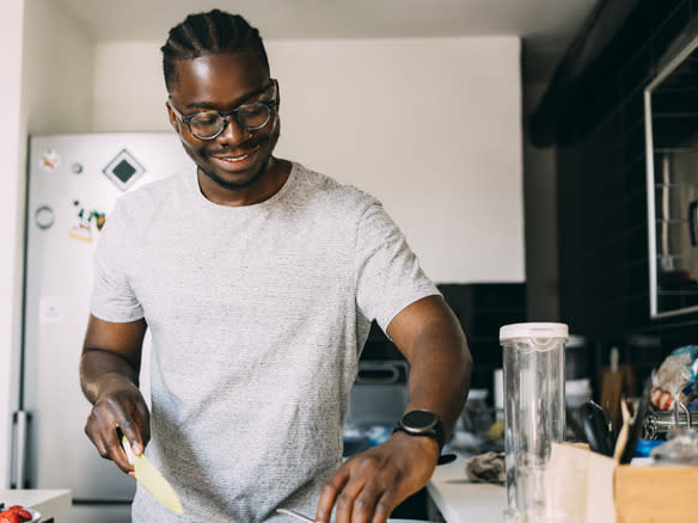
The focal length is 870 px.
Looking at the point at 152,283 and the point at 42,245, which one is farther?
the point at 42,245

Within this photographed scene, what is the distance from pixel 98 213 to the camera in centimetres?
301

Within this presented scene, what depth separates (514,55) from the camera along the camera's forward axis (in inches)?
151

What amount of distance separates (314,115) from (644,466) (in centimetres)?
315

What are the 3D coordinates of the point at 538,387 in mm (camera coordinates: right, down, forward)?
(229, 153, 1067)

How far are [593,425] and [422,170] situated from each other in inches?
117

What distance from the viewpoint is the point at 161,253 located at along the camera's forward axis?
1.22 metres

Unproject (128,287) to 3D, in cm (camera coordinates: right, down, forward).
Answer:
(-32, 4, 127)

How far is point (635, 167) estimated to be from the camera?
342 cm

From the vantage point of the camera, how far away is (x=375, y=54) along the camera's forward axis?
3850 millimetres

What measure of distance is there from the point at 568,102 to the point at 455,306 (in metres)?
1.02

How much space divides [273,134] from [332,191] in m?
0.14

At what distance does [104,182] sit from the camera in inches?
119

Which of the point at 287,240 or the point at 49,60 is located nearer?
the point at 287,240

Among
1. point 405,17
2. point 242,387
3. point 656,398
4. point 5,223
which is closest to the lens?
point 242,387

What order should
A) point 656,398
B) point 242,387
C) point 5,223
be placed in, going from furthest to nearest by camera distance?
point 5,223, point 656,398, point 242,387

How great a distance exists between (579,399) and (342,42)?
1.84 metres

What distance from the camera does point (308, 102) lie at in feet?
12.5

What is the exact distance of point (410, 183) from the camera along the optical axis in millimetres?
3779

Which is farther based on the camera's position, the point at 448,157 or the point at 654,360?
the point at 448,157

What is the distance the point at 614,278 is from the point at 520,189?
54cm

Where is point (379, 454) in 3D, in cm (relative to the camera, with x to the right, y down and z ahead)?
(3, 19, 87)

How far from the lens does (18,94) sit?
3017 mm
